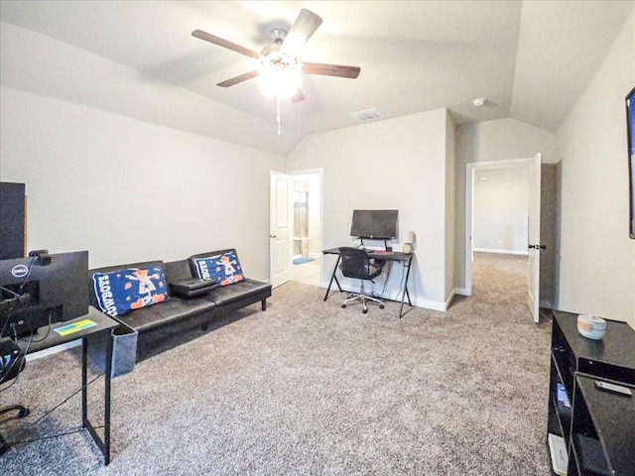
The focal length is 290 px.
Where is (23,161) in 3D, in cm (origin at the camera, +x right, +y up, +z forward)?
(-260, 68, 253)

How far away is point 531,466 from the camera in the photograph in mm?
1514

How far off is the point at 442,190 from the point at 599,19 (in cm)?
224

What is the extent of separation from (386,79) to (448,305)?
10.1ft

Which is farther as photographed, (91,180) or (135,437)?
(91,180)

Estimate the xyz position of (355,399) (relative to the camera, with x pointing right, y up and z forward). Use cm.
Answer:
(28, -117, 208)

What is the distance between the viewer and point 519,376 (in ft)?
7.66

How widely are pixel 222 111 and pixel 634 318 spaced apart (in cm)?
421

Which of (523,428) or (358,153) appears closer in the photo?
(523,428)

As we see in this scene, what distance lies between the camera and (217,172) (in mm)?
4266

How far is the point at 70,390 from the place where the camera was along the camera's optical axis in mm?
2172

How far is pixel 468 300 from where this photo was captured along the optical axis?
171 inches

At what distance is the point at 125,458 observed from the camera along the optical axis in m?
1.58

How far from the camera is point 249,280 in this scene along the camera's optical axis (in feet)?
13.5

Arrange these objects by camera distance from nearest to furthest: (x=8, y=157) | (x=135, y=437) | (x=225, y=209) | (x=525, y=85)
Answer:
(x=135, y=437), (x=8, y=157), (x=525, y=85), (x=225, y=209)

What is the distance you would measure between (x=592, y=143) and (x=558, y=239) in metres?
1.89

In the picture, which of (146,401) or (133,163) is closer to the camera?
(146,401)

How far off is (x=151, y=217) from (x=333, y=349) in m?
2.67

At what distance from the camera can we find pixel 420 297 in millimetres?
4102

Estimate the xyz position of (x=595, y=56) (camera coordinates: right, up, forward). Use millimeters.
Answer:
(1965, 1286, 2021)

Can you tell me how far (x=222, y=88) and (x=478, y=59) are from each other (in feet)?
8.38

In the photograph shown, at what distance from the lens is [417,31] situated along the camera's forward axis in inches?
83.0

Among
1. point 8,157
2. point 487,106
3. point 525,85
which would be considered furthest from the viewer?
point 487,106
